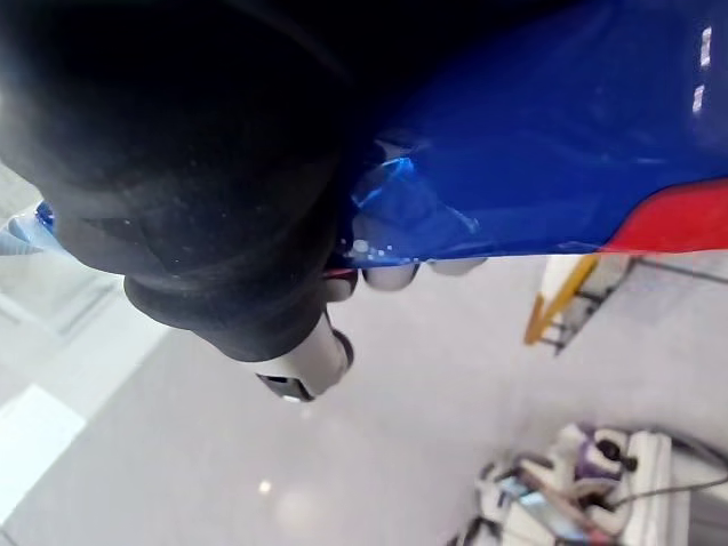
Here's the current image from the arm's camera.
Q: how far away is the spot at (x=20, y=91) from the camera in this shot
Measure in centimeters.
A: Approx. 3.9cm
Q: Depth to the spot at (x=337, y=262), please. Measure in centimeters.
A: Approx. 8.6cm
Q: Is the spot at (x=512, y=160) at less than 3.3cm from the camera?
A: No
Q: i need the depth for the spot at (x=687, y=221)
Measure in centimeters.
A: Approx. 6.4cm
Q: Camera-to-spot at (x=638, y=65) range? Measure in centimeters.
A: Approx. 5.5cm
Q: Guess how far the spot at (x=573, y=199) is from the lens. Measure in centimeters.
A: Approx. 6.9cm
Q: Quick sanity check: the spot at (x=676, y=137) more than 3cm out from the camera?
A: Yes
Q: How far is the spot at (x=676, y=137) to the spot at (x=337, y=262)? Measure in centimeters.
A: Approx. 6.8cm
